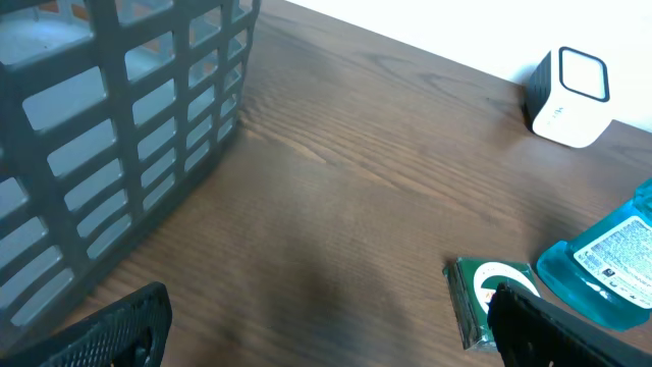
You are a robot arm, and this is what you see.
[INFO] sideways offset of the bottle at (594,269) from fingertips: 0.204 m right
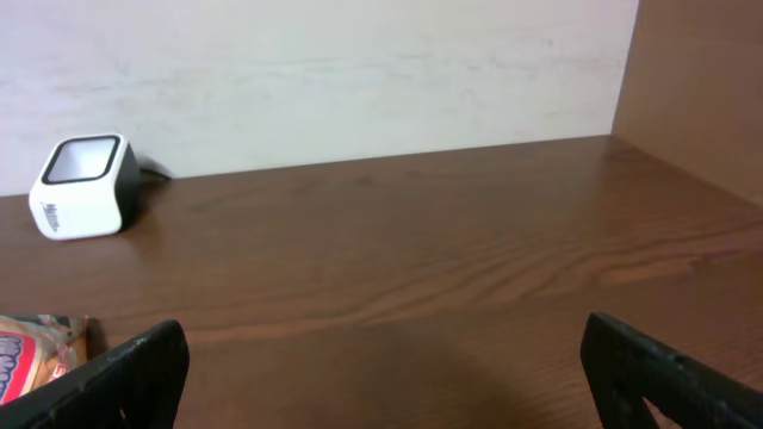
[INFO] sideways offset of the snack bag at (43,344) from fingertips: 0.220 m left
